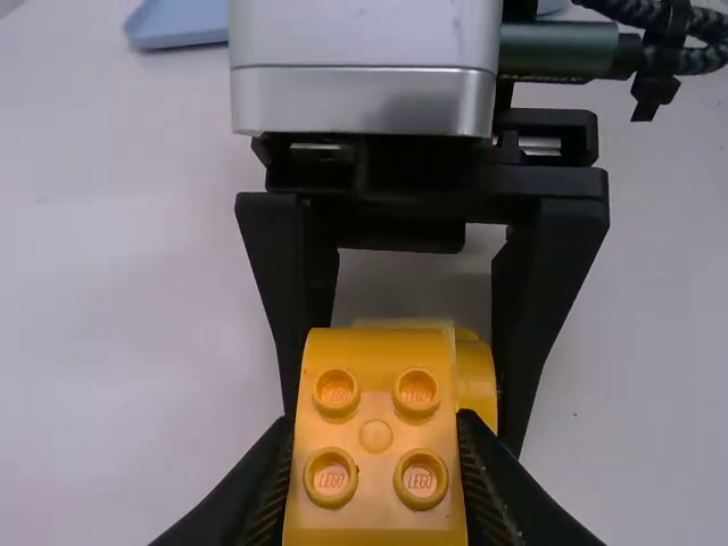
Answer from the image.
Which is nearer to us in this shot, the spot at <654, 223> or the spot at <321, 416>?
The spot at <321, 416>.
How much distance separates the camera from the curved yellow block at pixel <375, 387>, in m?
0.090 m.
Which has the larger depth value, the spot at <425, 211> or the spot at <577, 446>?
The spot at <577, 446>.
